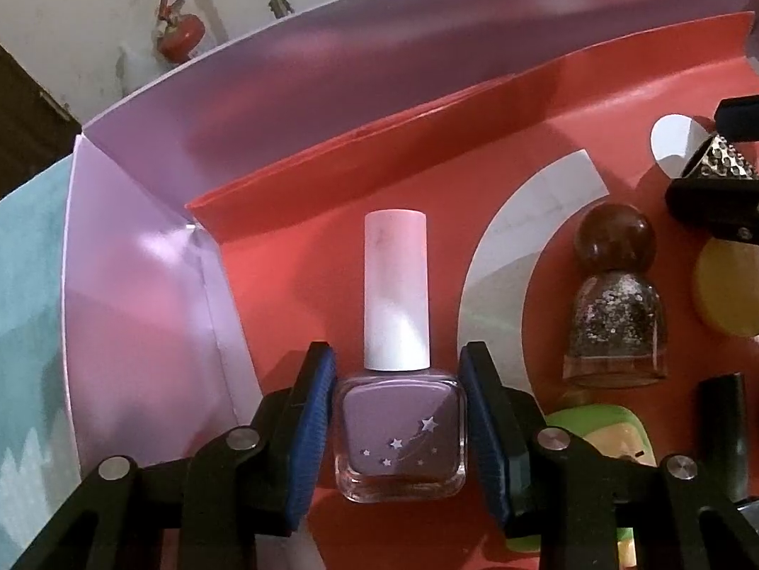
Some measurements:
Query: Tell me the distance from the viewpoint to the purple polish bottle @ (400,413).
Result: 10.6 cm
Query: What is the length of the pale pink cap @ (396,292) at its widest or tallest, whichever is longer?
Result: 4.7 cm
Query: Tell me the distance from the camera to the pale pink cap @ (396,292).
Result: 12.1 cm
